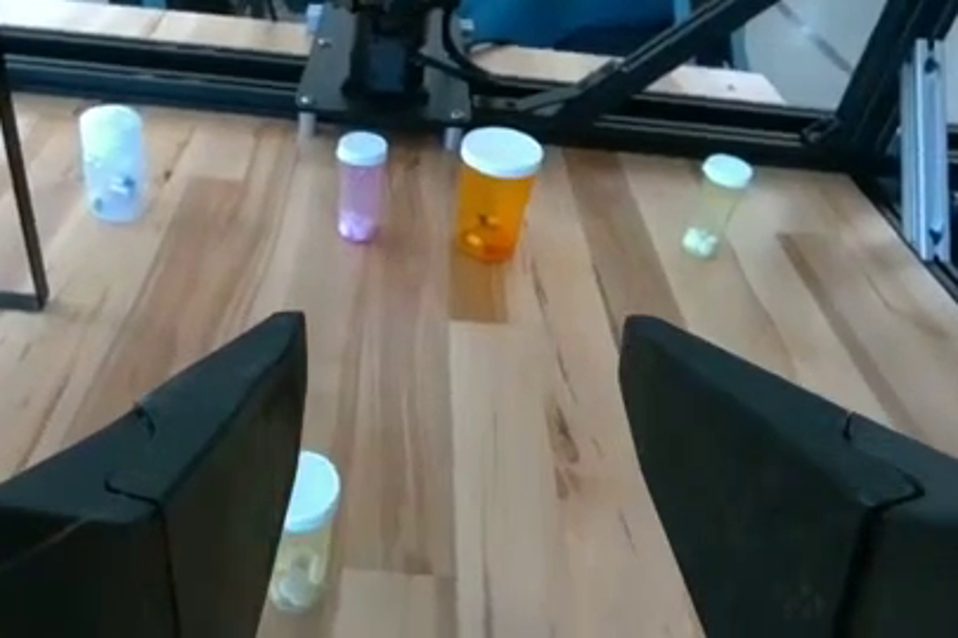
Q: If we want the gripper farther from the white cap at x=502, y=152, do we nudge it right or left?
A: left
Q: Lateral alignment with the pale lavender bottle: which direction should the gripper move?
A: left
